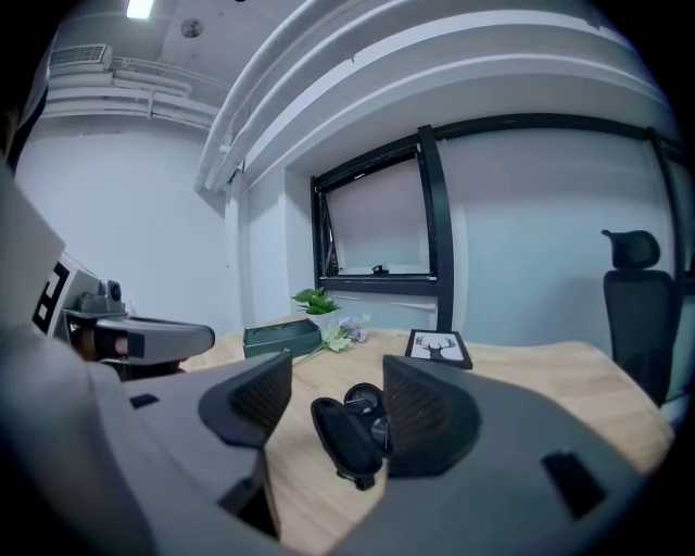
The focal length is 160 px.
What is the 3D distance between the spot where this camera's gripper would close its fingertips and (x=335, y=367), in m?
0.38

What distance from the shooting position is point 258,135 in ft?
2.79

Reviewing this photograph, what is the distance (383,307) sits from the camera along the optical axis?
104.8 centimetres

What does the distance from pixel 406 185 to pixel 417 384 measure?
1.13 metres

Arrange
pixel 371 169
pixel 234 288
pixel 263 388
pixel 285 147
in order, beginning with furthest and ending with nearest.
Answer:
pixel 234 288, pixel 285 147, pixel 371 169, pixel 263 388

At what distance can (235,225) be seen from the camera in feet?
4.42

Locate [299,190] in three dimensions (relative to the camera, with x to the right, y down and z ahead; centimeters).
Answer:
(-31.7, -67.5, 117.1)

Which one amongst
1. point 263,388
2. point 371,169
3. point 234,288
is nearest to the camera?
point 263,388

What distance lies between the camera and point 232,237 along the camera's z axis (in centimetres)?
134.9

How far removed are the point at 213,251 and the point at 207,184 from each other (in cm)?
77.6

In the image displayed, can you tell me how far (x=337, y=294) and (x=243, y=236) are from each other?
1.12m

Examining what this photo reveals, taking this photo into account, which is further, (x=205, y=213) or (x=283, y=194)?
(x=205, y=213)

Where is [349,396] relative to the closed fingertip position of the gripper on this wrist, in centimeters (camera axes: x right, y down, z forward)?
(2.5, 18.3, 17.3)

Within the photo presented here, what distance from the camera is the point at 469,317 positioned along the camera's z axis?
2.478 ft

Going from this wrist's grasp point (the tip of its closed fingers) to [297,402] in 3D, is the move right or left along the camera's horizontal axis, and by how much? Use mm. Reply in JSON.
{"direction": "left", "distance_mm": 84}

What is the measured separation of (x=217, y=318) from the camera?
1555mm

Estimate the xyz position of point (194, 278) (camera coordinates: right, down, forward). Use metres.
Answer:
(-1.518, 0.016, 1.387)

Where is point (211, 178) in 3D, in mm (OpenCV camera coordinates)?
(-1367, -1049, 1317)

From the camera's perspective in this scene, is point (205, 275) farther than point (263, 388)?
Yes

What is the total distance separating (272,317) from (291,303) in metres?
0.34

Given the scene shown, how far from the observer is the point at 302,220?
1.21m

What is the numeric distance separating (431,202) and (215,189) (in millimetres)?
2069

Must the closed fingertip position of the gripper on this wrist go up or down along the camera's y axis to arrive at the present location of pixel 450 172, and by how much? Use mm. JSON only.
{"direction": "up", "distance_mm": 643}

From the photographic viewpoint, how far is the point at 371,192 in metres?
1.07

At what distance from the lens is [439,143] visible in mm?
718

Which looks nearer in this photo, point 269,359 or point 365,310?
point 269,359

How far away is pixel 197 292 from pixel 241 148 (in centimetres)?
144.8
